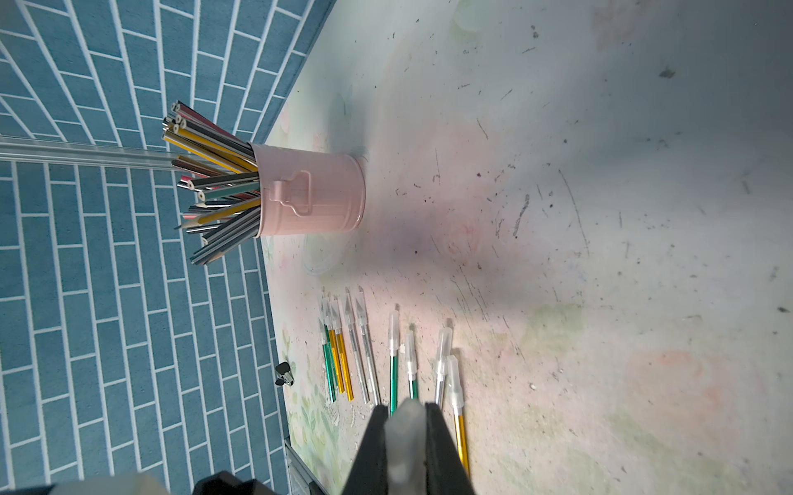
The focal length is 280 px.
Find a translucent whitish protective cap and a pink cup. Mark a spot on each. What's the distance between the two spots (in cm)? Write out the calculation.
Translucent whitish protective cap: at (444, 339), depth ≈ 25.5 cm
Pink cup: at (312, 184), depth ≈ 29.1 cm
Gap across the image ≈ 19.3 cm
Depth gap = 29.1 - 25.5 = 3.6 cm
Straight-line distance = √(gap across the image² + depth gap²) = √(19.3² + 3.6²) = 19.6 cm
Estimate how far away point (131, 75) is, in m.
0.43
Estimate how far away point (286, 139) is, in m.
0.51
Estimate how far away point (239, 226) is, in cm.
26.9
